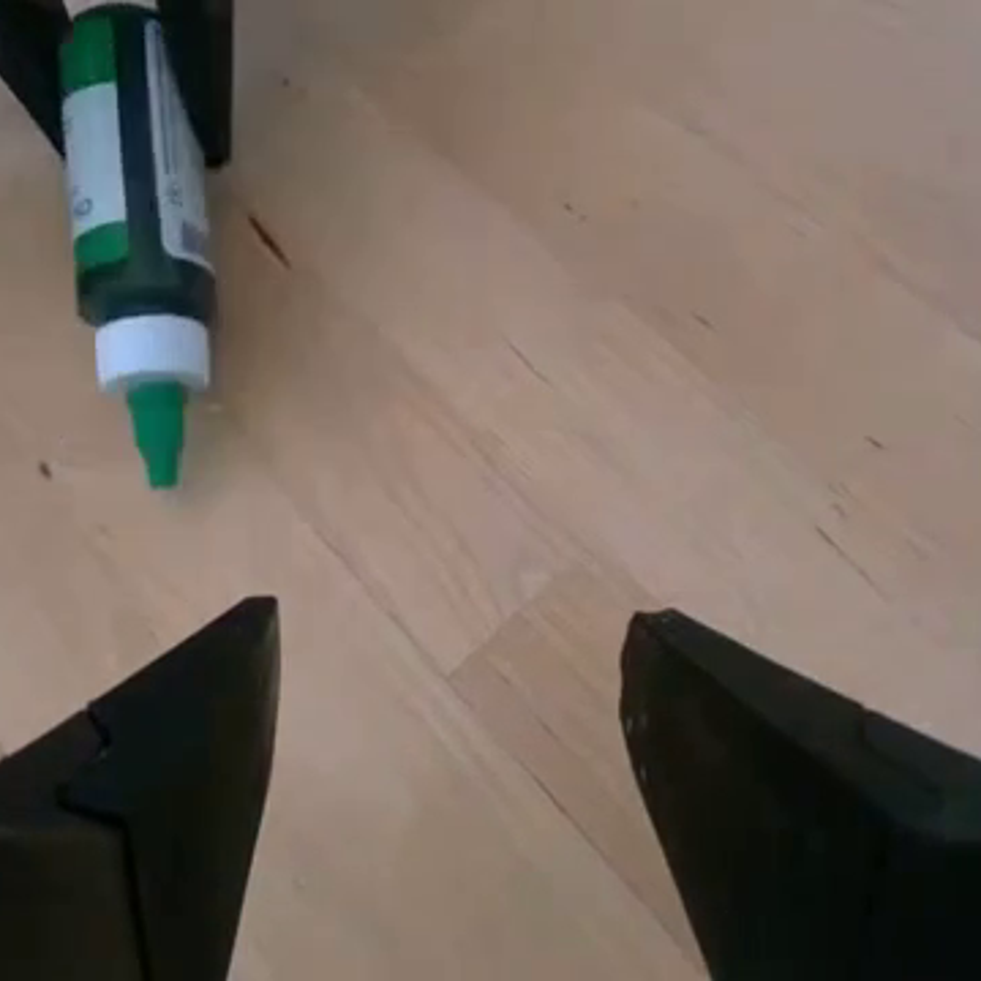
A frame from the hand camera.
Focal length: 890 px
Judging by the camera view, is the cap seen at (156,396) farther away than 60 mm from the gripper's fingertips, straight-line? Reply YES or NO. YES.
Relative to the photo, should the green bottle be pushed down or up so it arrives at the cap seen at (156,396)? Down.
Will the fingertips go beyond the green bottle if the gripper is pushed forward 200 mm? Reply YES or NO. YES.
would moving the green bottle left put more distance between it and the gripper? Reply YES or NO. YES.
